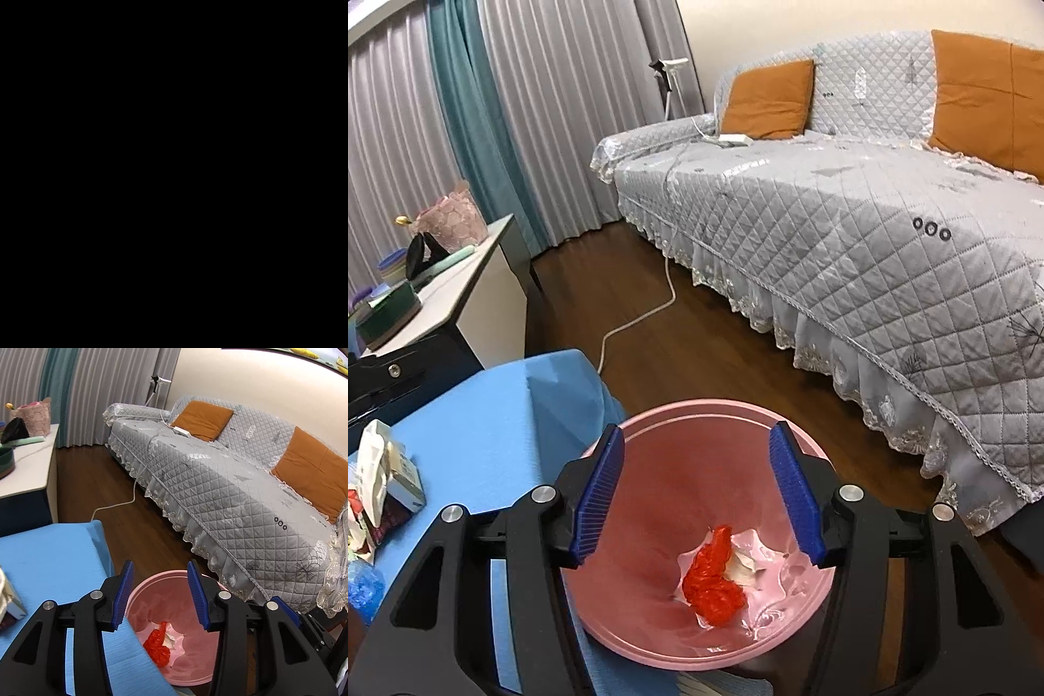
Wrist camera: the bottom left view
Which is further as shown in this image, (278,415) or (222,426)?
(222,426)

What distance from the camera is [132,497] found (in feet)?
3.447

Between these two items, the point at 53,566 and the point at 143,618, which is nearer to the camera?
the point at 53,566

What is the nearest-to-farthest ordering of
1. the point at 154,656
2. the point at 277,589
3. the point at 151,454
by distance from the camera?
the point at 154,656
the point at 277,589
the point at 151,454

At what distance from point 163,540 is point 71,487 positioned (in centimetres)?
76.5

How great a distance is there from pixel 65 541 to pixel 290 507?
27.02 inches

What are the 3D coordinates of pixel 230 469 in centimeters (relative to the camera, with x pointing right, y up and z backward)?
(23.2, 21.1, -61.7)

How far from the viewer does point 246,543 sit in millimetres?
504

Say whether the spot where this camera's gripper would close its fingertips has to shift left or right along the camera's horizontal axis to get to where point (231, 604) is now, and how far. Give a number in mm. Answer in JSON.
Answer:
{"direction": "right", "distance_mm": 38}

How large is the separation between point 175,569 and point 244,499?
412mm

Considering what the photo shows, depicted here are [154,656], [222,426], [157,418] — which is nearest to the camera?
[154,656]

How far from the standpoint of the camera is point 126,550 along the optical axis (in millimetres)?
713

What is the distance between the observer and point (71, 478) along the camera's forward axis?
107.5cm

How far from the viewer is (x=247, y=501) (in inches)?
19.04

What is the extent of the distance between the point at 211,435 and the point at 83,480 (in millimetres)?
1050

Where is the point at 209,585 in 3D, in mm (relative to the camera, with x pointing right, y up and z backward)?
(21, -36, -87)

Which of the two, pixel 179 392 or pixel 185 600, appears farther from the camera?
pixel 179 392

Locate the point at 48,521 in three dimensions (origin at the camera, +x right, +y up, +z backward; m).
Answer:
(-0.283, 0.001, -0.294)

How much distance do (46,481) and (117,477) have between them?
3.338 ft

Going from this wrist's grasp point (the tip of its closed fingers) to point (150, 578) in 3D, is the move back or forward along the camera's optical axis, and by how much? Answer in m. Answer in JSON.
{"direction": "forward", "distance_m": 0.185}

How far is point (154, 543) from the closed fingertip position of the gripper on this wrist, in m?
0.672

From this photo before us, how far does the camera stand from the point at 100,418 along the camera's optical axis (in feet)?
5.298

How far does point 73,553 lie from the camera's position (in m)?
0.266

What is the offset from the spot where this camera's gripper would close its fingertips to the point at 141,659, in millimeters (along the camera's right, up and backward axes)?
(-30, -156, -37)

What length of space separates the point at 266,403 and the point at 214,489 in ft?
3.480

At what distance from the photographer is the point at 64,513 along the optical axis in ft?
2.537

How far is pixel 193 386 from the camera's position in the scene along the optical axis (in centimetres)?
144.6
